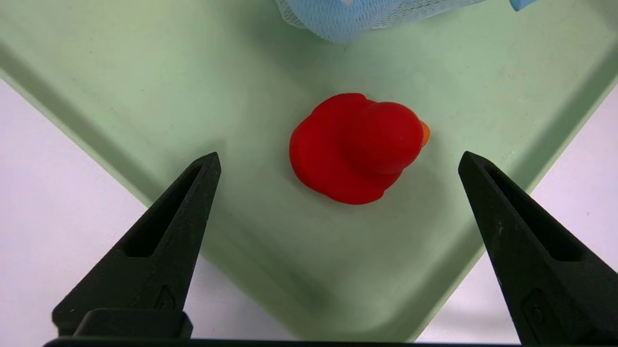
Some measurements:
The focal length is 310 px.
Operator: How far away does point [400, 160] sit from the point where this was shot (mm)? Just the number.
Robot: 112
Operator: Given the duck at [355, 147] and point [427, 268], return the one farther from the camera.
Robot: point [427, 268]
Operator: How much larger is the depth of point [285, 41] than that of point [308, 135] (mm)? Just the number.
Robot: 22
Operator: What's the distance to point [473, 326] from the camera position (mm)? Just the number.
Robot: 149
Operator: How far is it from point [400, 160] over to point [473, 326] (mm)? Just the number.
Robot: 98
Operator: I need the actual distance from point [285, 41] to the duck at [355, 147], not the on-screen one. I need it in mm. Just the number.
Robot: 67
